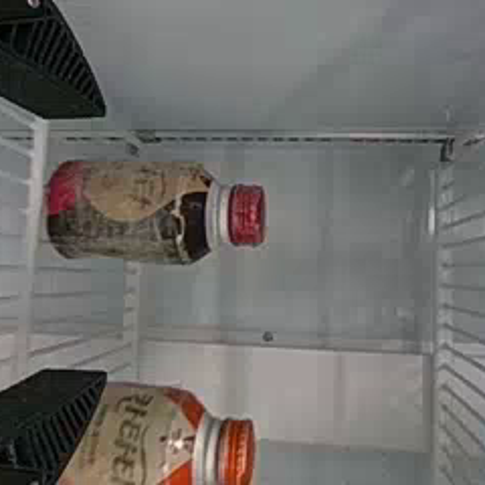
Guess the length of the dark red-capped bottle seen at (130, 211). My estimate is 12.9 cm.
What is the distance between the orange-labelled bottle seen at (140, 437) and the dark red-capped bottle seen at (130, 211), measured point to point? Around 12.6 cm.
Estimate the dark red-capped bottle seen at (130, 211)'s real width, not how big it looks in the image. Somewhere near 5.9 cm.
